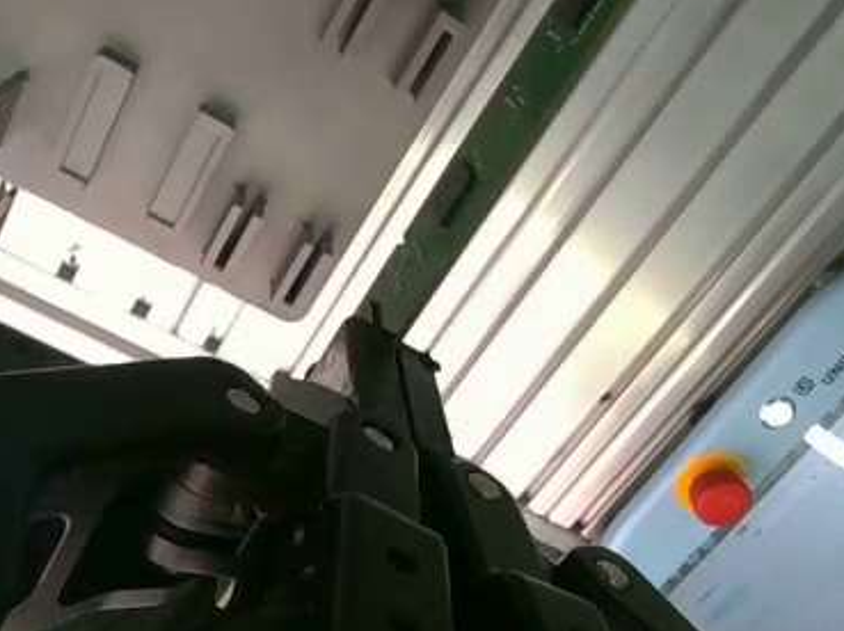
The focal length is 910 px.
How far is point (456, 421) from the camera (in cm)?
49.3
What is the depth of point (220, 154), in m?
0.397
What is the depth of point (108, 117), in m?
0.391
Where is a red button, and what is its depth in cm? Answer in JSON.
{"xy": [721, 494], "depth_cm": 45.4}
